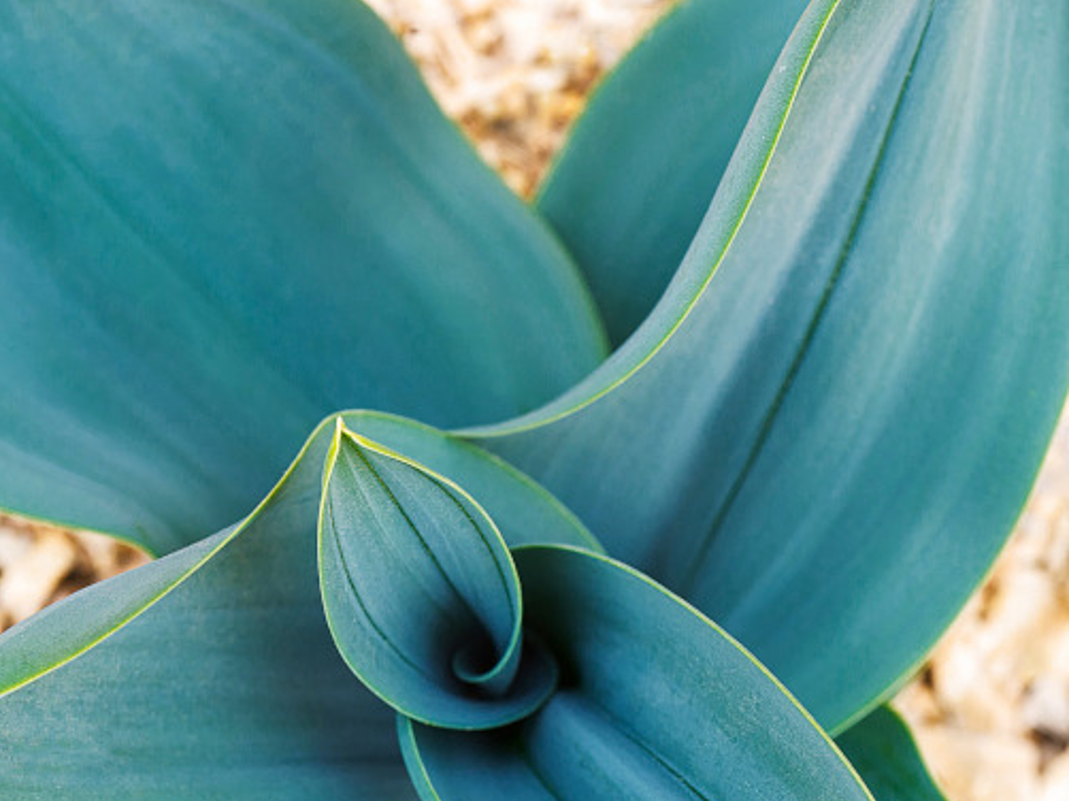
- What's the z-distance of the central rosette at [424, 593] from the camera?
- 0.293 m
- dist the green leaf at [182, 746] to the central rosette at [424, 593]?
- 0.044 m
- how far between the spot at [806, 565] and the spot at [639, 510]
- 0.031 m
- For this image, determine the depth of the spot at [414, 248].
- 0.358 m
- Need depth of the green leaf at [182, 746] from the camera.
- 0.283 m
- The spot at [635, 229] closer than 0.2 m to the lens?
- no
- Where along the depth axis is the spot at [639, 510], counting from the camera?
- 0.333 m
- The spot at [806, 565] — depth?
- 0.332 m
